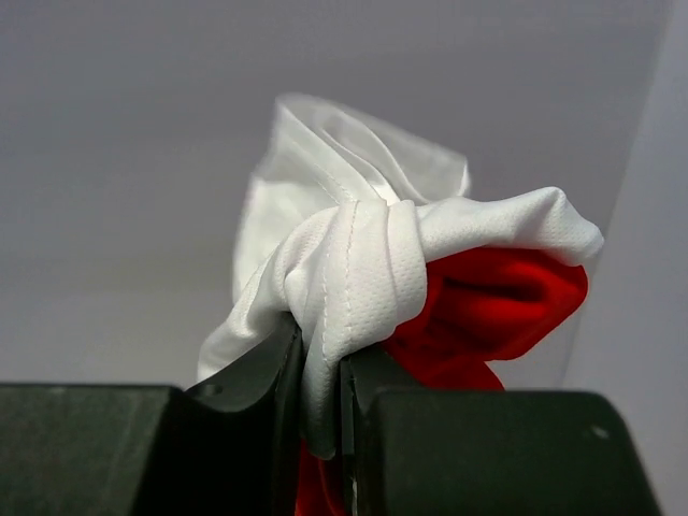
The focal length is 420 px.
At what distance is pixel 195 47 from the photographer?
1.259 ft

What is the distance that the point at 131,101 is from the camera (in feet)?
1.375

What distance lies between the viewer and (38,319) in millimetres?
638

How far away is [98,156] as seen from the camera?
0.458 metres

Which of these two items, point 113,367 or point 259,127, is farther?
point 113,367

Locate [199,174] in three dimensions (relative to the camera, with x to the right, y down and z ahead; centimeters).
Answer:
(-15.8, -9.8, 45.7)

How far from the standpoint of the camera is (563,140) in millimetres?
384

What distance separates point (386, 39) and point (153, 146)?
0.263m

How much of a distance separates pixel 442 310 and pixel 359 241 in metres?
0.042

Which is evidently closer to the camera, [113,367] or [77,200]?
[77,200]

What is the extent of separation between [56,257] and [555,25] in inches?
24.37

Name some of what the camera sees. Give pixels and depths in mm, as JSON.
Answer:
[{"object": "white t-shirt", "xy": [355, 247], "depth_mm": 107}]

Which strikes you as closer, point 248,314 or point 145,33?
point 248,314

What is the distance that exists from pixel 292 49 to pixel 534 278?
13.16 inches

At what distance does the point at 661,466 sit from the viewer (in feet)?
1.180

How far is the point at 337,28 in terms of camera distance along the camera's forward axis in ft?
1.184

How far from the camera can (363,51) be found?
367mm

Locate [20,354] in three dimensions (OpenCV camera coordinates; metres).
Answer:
(-0.544, 0.151, 0.700)
